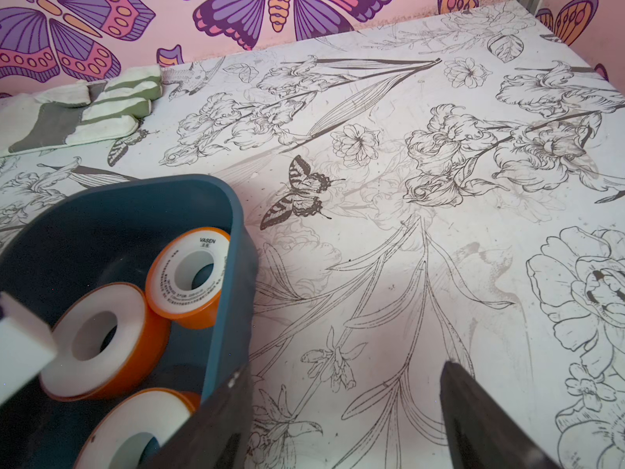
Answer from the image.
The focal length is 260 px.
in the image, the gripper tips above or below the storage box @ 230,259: Below.
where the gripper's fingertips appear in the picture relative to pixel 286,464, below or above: Above.
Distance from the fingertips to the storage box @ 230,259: 9.9 centimeters.
